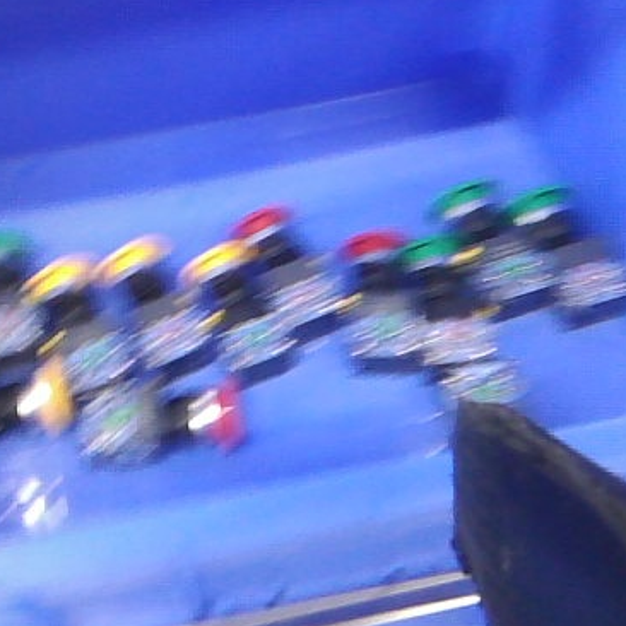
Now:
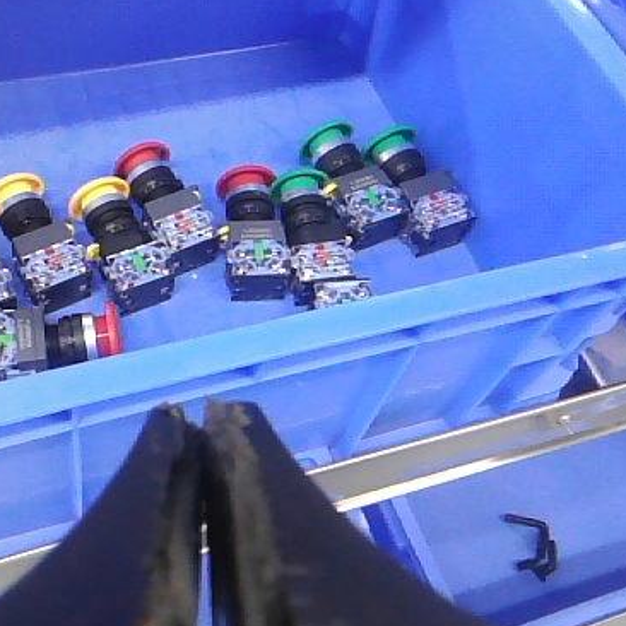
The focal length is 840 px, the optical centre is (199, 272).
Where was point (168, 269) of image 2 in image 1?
[285, 346]
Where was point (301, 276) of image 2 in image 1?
[432, 357]
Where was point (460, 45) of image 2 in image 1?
[620, 101]
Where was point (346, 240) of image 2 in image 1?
[482, 316]
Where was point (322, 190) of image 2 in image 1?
[457, 259]
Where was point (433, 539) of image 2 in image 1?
hidden
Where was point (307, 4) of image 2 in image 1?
[446, 45]
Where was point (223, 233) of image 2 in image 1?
[343, 306]
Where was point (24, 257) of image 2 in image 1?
[141, 331]
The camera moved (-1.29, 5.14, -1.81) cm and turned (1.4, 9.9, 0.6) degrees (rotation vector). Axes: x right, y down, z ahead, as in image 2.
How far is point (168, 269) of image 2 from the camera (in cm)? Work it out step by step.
Match in image 1: (285, 346)
Lens distortion: small
With the camera's turn undone = (285, 346) rotated by (-1.4, -9.9, -0.6) degrees = (140, 366)
Disparity in y = 366 - 269 = 97 px
Pixels from centre = 366 - 272 = 94 px
Depth = (focal length * move down - pixels from centre * move ahead) / disparity = (840 * 5.14 - 94 * (-1.81)) / 97 = (4317.6 - (-170.14)) / 97 = 4487.74 / 97 = 46.3 cm
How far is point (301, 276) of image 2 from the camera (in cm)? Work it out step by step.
Match in image 1: (432, 357)
Lens distortion: small
With the camera's turn undone = (432, 357) rotated by (-1.4, -9.9, -0.6) degrees = (283, 373)
Disparity in y = 373 - 276 = 97 px
Pixels from centre = 373 - 272 = 101 px
Depth = (focal length * move down - pixels from centre * move ahead) / disparity = (840 * 5.14 - 101 * (-1.81)) / 97 = (4317.6 - (-182.81)) / 97 = 4500.41 / 97 = 46.4 cm
